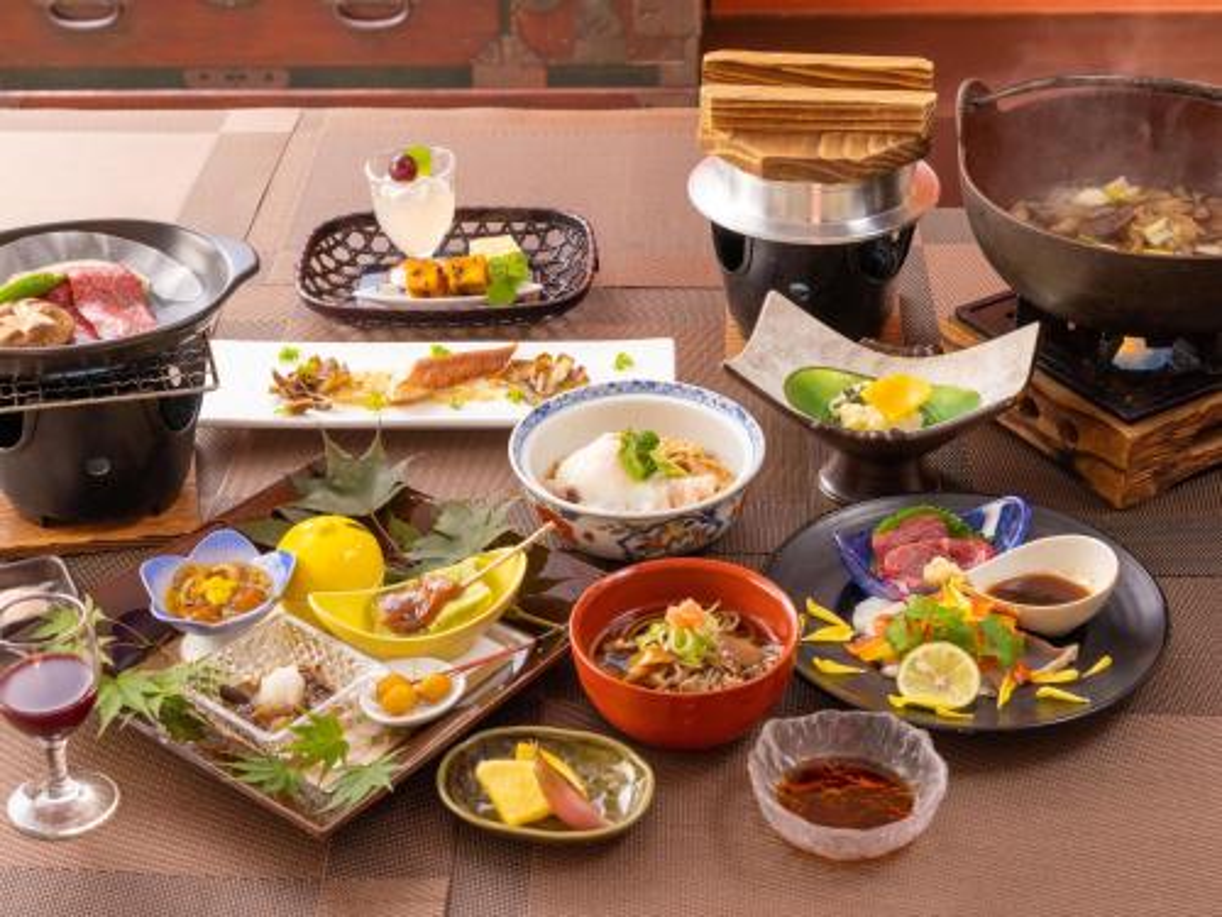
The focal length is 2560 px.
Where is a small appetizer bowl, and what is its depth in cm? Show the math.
Position in the image: (876, 448)
Opposite edges: (727, 368), (1013, 404)
Apparent size = sqrt((1013 - 727)^2 + (404 - 368)^2) = 288 px
Physical size ≈ 17.3 cm
Distance = focal length * physical size / apparent size = 2560 * 17.3 / 288 = 153.8 cm
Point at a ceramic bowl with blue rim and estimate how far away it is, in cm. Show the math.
Position in the image: (636, 414)
Opposite edges: (509, 463), (761, 463)
Apparent size = 761 - 509 = 252 px
Physical size ≈ 14.9 cm
Distance = focal length * physical size / apparent size = 2560 * 14.9 / 252 = 151.4 cm
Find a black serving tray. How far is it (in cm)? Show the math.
Position in the image: (377, 253)
Opposite edges: (296, 275), (597, 257)
Apparent size = sqrt((597 - 296)^2 + (275 - 257)^2) = 302 px
Physical size ≈ 21.1 cm
Distance = focal length * physical size / apparent size = 2560 * 21.1 / 302 = 178.9 cm
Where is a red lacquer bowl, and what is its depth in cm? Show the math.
Position in the image: (673, 705)
Opposite edges: (573, 654), (795, 646)
Apparent size = sqrt((795 - 573)^2 + (654 - 646)^2) = 222 px
Physical size ≈ 11.8 cm
Distance = focal length * physical size / apparent size = 2560 * 11.8 / 222 = 136.1 cm
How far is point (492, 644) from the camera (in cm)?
138.8
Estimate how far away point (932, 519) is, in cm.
144.4
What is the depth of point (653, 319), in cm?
173.2
